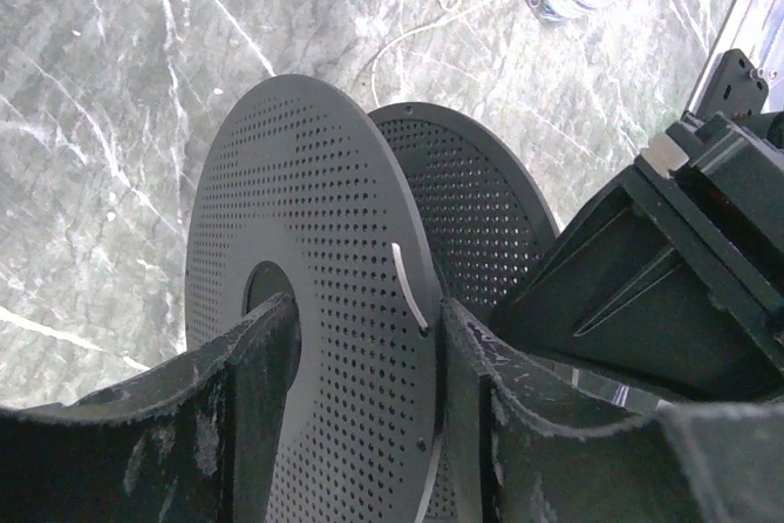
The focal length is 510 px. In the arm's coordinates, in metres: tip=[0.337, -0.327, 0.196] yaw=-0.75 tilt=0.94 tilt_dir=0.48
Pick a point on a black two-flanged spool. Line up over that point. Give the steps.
Black two-flanged spool: pixel (305, 224)
Spot straight below the gripper: (364, 304)
Offset right in the picture ≈ -0.008 m
Offset up in the picture ≈ 0.023 m
Picture right, in the arm's axes = (cos(yaw), sin(yaw)) = (cos(-0.75), sin(-0.75)) = (0.732, -0.682)
Picture up, in the arm's axes = (-sin(yaw), cos(yaw)) = (0.682, 0.732)
Move = offset right × picture right + offset up × picture up = -0.008 × (0.732, -0.682) + 0.023 × (0.682, 0.732) = (0.010, 0.022) m
Target = tip + move = (0.337, -0.327) + (0.010, 0.022) = (0.347, -0.305) m
Length of the move = √(0.010² + 0.022²) = 0.024 m
Lined up before the move (within 0.02 m)? 0.024 ≥ 0.02, so no
